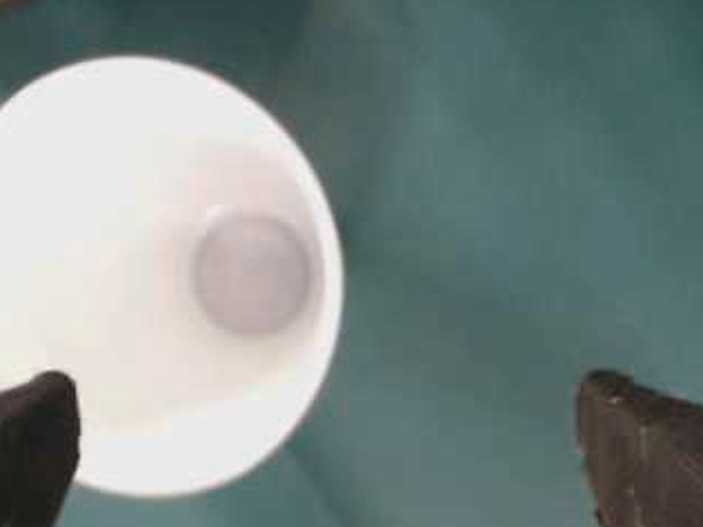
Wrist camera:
Depth comparison of point (x=604, y=459) and point (x=156, y=345): the farther is point (x=156, y=345).
Relative to the camera, point (x=479, y=494) sits at a depth of 317 mm.
Point (x=196, y=236) appears at a camera distance of 331 mm.
The distance between the lens and point (x=357, y=76) is 330 mm.
The estimated depth of point (x=637, y=112) from the camera is 315 mm.
